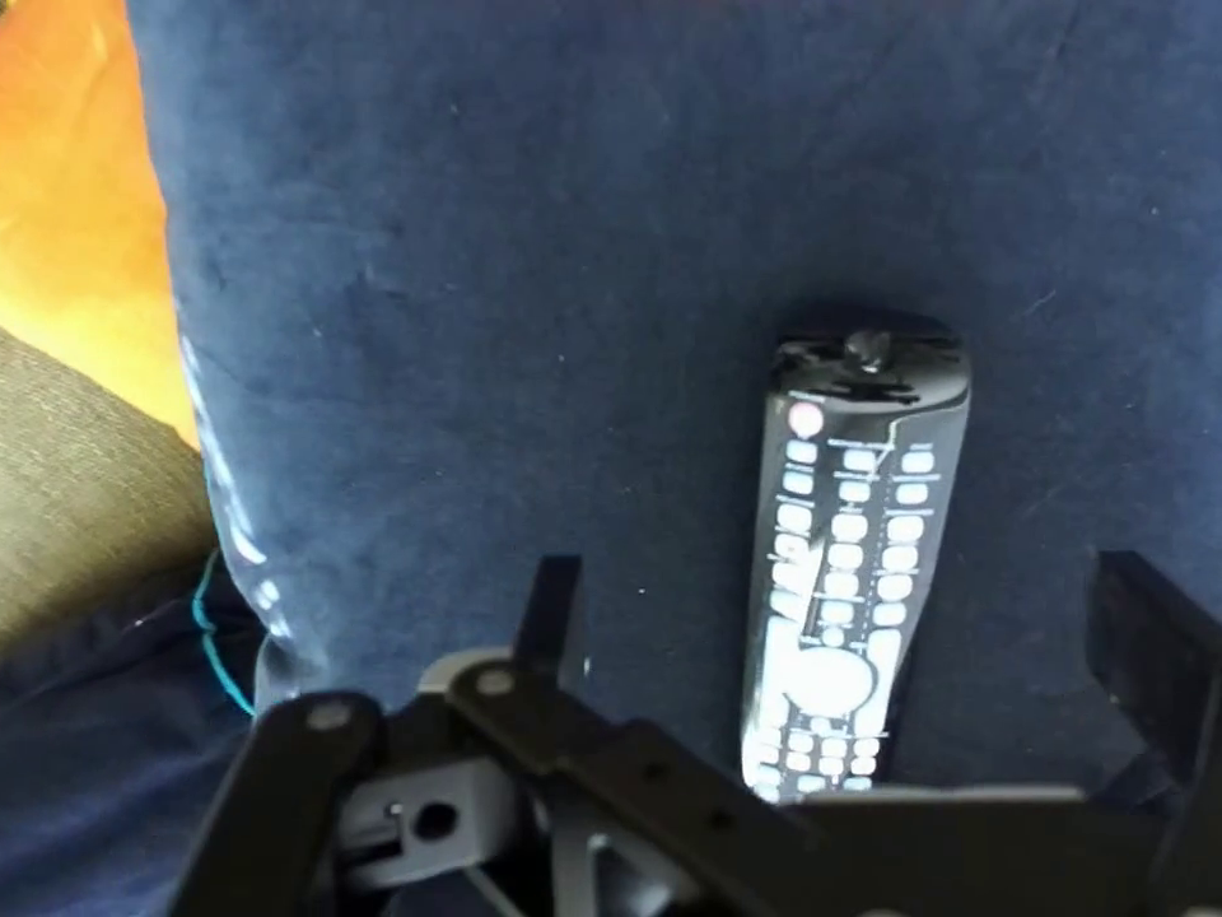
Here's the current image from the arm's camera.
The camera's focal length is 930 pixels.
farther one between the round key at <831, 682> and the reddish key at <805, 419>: The round key.
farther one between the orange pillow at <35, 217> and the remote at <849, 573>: The orange pillow.
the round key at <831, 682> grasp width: 2.3 cm.
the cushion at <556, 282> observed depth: 24.6 cm.
